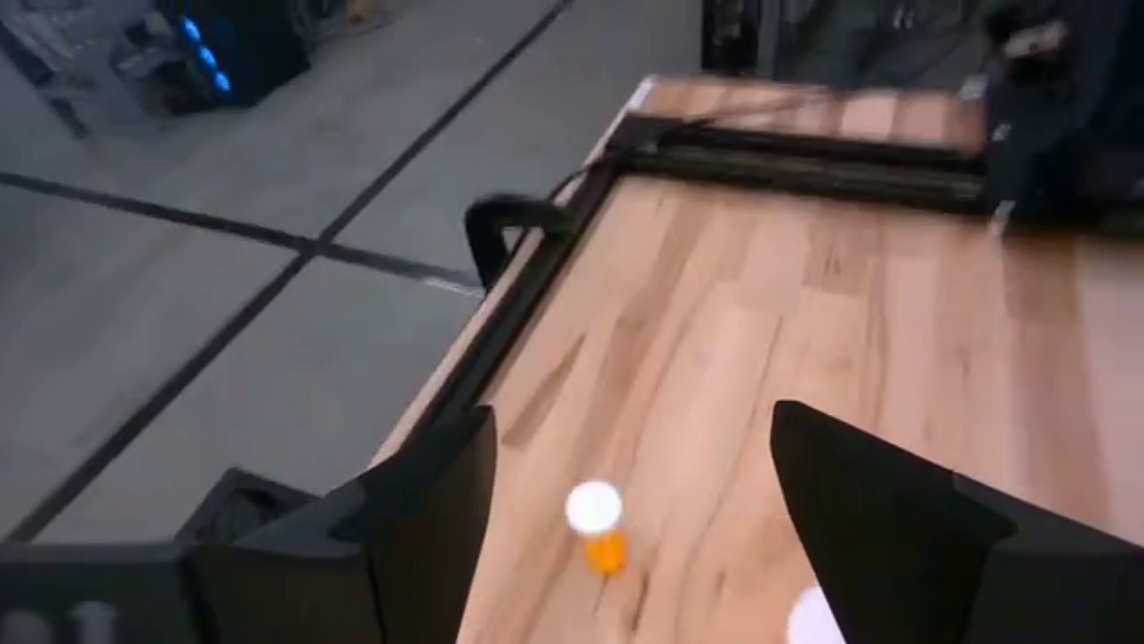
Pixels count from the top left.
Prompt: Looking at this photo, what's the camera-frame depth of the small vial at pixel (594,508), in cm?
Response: 26.7

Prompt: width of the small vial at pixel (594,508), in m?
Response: 0.020

